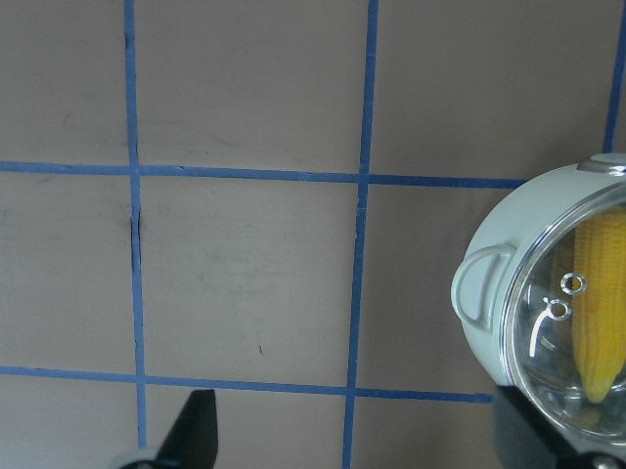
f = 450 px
Determine how far the end effector tips are from the pot at (489, 253). -> Close to 9.1 inches.
